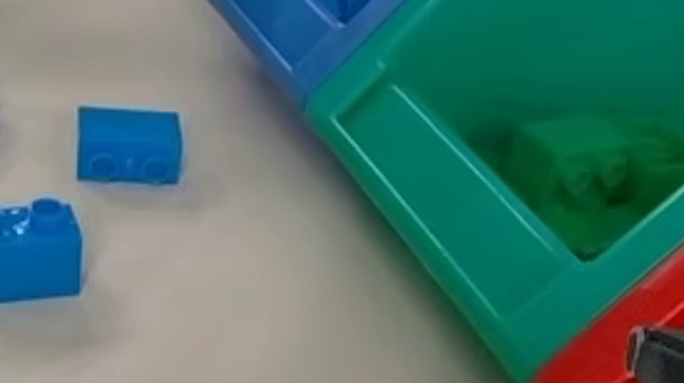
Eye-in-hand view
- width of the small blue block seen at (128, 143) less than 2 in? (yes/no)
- Yes.
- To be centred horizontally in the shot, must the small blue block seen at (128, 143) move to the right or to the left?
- Right.
